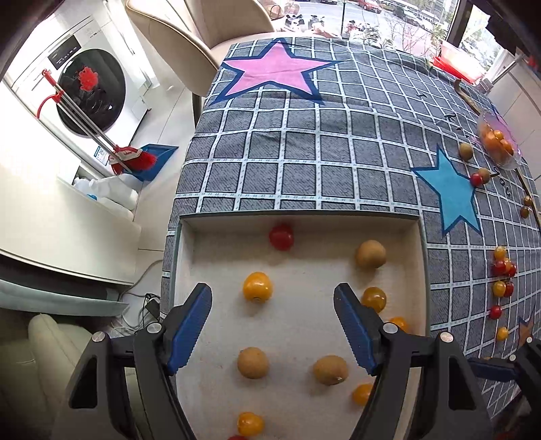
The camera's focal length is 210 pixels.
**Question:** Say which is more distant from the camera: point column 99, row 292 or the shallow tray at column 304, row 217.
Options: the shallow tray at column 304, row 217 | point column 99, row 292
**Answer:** point column 99, row 292

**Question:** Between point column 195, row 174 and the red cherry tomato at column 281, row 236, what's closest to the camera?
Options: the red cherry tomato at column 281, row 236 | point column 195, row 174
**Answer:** the red cherry tomato at column 281, row 236

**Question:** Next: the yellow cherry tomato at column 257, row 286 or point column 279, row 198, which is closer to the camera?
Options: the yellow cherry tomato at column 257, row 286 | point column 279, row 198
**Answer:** the yellow cherry tomato at column 257, row 286

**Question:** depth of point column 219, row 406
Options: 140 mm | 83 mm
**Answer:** 140 mm

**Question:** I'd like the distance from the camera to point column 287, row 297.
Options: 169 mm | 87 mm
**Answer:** 169 mm

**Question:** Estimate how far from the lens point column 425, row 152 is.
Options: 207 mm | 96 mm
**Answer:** 207 mm

